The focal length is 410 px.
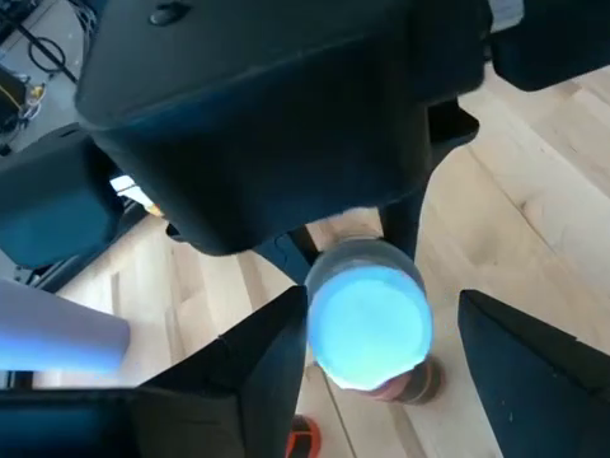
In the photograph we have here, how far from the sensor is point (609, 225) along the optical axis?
227 mm

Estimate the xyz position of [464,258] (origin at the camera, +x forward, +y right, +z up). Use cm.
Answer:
(27.2, 10.9, -2.0)

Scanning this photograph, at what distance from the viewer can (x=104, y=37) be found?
6.5cm

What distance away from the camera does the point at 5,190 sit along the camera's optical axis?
4.67 inches

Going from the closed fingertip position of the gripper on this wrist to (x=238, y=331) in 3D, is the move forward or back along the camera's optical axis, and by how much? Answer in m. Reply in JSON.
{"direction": "back", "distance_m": 0.027}

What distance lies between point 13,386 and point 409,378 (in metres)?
0.487

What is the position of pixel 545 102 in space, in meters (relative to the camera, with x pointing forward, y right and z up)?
(0.282, 0.174, 0.092)

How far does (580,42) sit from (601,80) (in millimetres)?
219

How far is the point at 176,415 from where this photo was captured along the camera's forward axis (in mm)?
44

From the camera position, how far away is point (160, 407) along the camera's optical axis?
4.1 centimetres

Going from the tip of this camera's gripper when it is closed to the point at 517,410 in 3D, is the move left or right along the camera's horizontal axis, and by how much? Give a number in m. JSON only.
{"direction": "right", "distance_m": 0.019}

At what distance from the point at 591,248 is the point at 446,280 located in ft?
0.294

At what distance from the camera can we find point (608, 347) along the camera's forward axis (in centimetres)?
20.5

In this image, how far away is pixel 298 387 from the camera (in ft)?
0.314

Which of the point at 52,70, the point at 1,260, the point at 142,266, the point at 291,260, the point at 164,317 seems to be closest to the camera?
the point at 291,260

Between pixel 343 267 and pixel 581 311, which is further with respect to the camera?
pixel 581 311

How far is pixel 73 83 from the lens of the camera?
355.3 cm

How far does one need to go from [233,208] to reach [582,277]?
0.239 metres

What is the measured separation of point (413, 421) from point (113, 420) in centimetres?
25.0

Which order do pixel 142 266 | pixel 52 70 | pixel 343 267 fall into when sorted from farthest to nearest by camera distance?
1. pixel 52 70
2. pixel 142 266
3. pixel 343 267

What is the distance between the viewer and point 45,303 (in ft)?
1.257

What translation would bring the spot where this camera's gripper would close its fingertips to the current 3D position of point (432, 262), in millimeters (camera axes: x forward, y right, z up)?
(176, 69, -4)

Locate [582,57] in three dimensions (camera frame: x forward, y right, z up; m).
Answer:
(0.102, 0.073, 0.045)

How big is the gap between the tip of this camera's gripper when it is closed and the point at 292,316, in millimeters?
30

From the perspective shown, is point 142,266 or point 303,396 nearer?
point 303,396

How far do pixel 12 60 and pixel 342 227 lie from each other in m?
5.341

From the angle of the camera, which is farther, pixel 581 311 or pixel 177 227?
pixel 581 311
